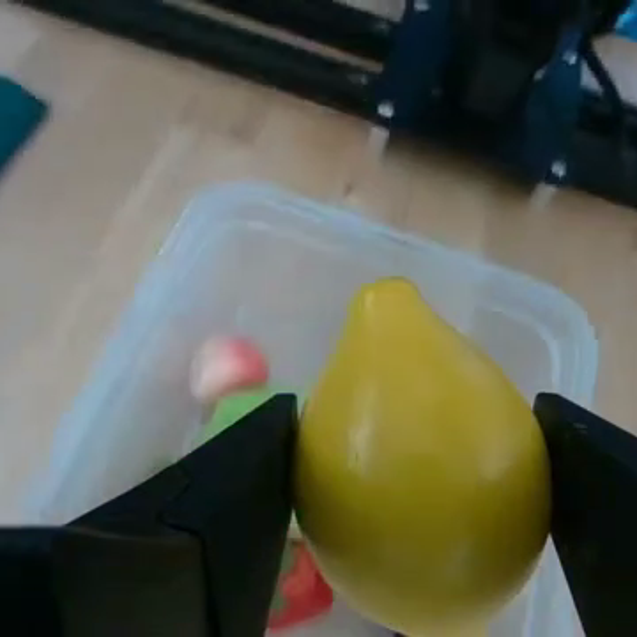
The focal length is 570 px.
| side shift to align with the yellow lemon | Left 3 millimetres |
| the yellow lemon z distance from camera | 83 millimetres |
